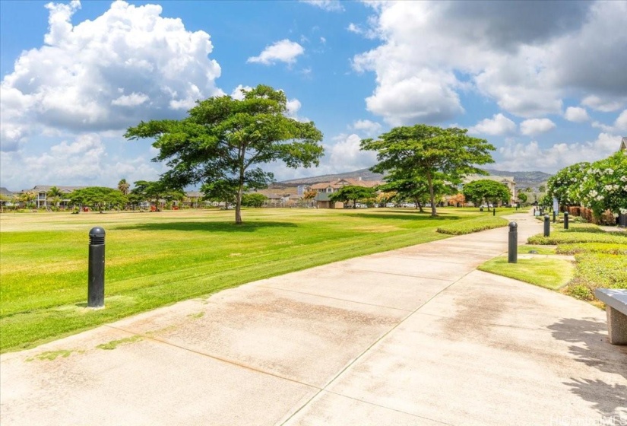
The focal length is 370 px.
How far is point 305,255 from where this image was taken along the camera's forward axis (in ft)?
38.4

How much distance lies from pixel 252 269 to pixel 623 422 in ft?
23.9

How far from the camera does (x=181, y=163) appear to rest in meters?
26.6

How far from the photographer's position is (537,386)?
3.33 m

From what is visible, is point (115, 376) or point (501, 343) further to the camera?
point (501, 343)

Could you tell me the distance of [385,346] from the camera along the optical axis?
13.8ft

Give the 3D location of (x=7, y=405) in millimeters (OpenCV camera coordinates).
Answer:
(-2453, 1540, 3010)

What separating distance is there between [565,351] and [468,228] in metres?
16.2

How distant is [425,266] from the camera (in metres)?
9.12

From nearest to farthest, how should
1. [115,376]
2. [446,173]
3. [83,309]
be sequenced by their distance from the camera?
[115,376] < [83,309] < [446,173]

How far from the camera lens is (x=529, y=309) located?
18.4ft

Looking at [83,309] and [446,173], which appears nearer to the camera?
[83,309]

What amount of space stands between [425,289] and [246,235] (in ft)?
52.0

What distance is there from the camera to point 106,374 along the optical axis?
349 cm

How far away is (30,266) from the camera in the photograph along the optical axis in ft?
37.6

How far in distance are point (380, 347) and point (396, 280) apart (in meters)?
3.50

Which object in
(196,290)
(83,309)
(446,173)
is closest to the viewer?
(83,309)

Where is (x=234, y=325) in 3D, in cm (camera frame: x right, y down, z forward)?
(-102, 145, 484)

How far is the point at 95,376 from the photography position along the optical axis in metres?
3.46

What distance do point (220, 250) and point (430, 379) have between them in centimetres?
1251

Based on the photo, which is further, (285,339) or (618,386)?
(285,339)

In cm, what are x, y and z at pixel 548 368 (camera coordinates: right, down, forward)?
(230, 152, 367)

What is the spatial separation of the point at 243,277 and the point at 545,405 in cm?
582
